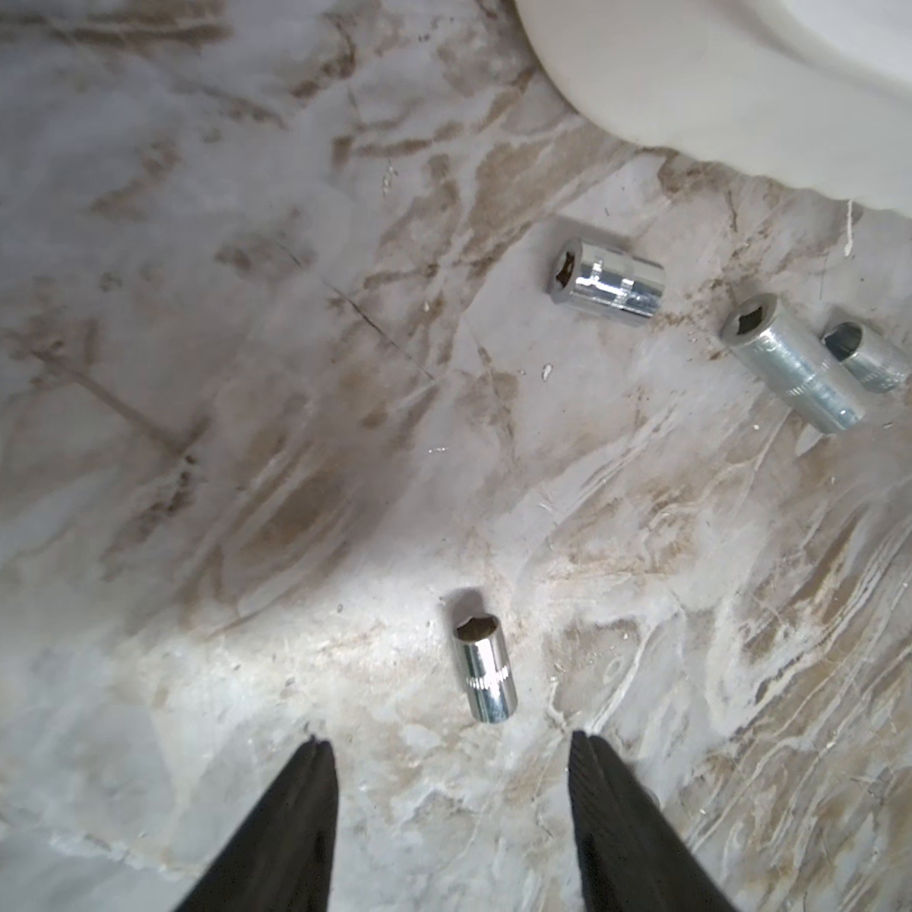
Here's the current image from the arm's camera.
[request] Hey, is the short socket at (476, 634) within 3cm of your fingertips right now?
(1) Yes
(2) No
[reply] 2
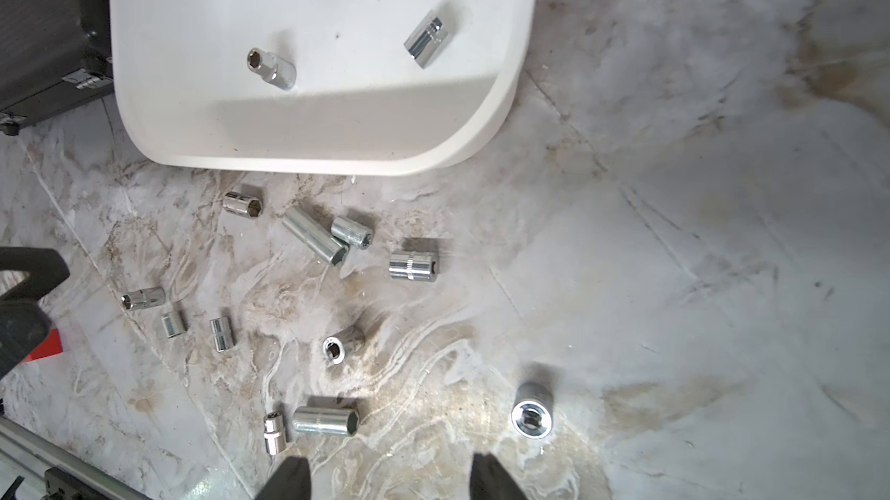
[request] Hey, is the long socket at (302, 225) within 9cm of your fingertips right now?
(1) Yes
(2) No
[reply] 2
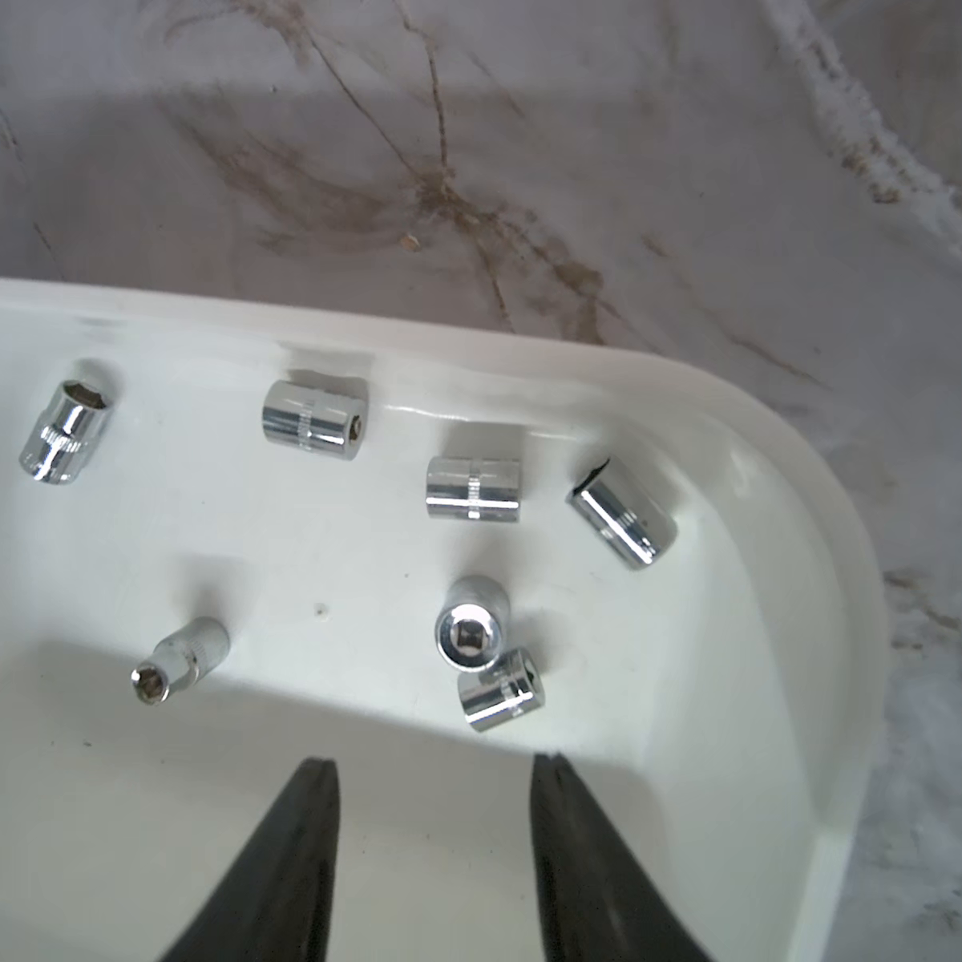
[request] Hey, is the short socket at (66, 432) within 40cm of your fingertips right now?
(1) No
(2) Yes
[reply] 2
